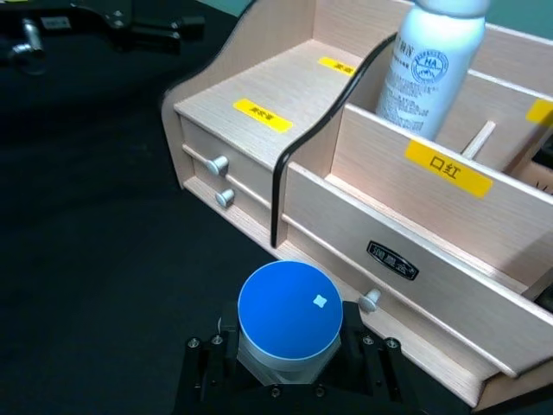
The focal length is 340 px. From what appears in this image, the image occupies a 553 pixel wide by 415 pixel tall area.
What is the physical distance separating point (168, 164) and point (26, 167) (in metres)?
0.136

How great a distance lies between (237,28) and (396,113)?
142 millimetres

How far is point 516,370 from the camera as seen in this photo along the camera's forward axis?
6.70 inches

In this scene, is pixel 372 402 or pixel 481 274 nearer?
pixel 372 402

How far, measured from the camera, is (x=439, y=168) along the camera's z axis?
19.9cm

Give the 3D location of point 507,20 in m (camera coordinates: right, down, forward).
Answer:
(0.239, -0.192, 0.346)

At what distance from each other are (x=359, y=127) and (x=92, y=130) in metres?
0.293

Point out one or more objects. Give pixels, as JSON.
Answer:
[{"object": "jar", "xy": [289, 312]}]

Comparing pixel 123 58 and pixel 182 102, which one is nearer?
pixel 182 102

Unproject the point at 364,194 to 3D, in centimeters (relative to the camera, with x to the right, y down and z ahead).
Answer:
(6.6, -1.0, 25.2)

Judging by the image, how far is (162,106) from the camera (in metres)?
0.248

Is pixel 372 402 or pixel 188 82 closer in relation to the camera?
pixel 372 402

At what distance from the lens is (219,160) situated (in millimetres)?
246

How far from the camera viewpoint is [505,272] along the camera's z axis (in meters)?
0.206

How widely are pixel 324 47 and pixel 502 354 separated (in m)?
0.287

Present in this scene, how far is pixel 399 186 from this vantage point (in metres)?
0.226

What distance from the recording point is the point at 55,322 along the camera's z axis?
0.747 ft

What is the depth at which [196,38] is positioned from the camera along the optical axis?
0.291m
